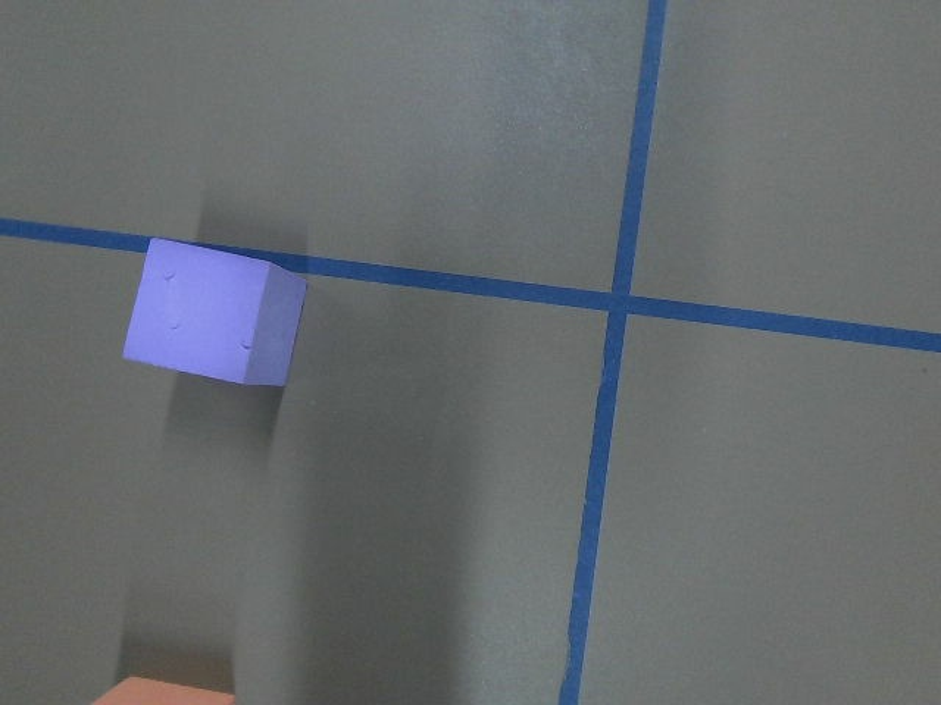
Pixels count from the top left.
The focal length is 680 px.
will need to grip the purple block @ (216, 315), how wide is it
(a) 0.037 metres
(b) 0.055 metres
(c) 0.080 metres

(c)

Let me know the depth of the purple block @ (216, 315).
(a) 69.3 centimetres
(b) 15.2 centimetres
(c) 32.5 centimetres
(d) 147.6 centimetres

(c)

